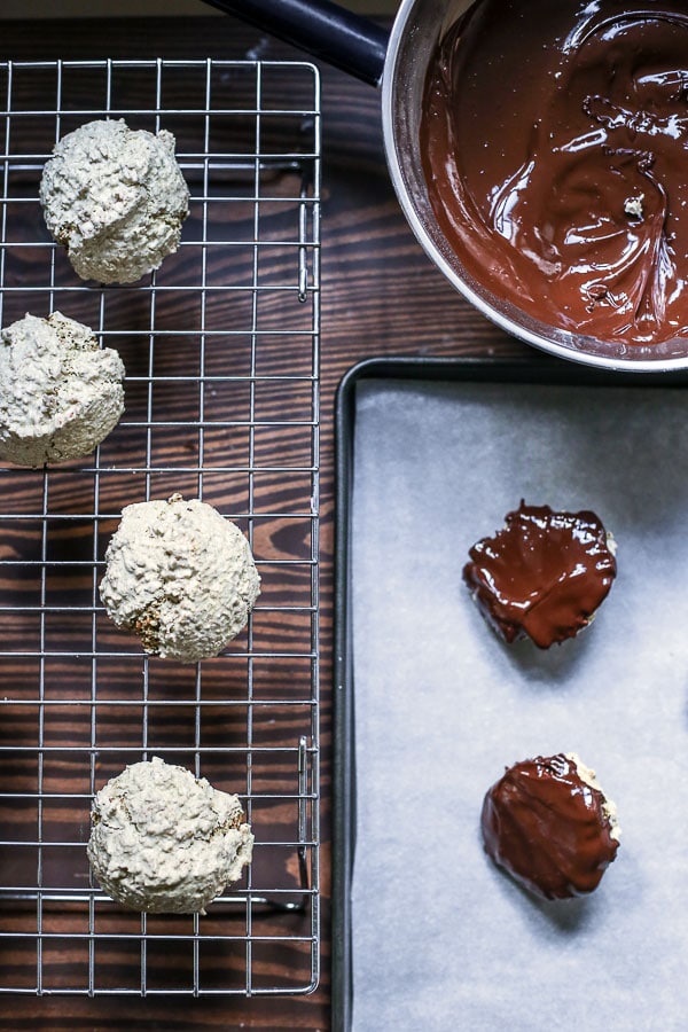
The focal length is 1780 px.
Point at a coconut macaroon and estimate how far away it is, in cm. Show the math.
Pixel: (179, 578)
Edge pixels: (139, 502), (218, 653)
Size in pixels = √((218 − 139)² + (653 − 502)²) = 170 px
Actual size ≈ 5.2 cm
Depth = focal length × actual size ÷ size in pixels = 1780 × 5.2 ÷ 170 = 54.4 cm
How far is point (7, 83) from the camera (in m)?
0.596
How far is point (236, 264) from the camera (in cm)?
59.7
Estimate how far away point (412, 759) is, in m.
0.583
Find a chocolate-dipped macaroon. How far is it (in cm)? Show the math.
Pixel: (550, 826)
Edge pixels: (516, 764), (588, 892)
Size in pixels = √((588 − 516)² + (892 − 764)²) = 147 px
Actual size ≈ 4.7 cm
Depth = focal length × actual size ÷ size in pixels = 1780 × 4.7 ÷ 147 = 56.9 cm
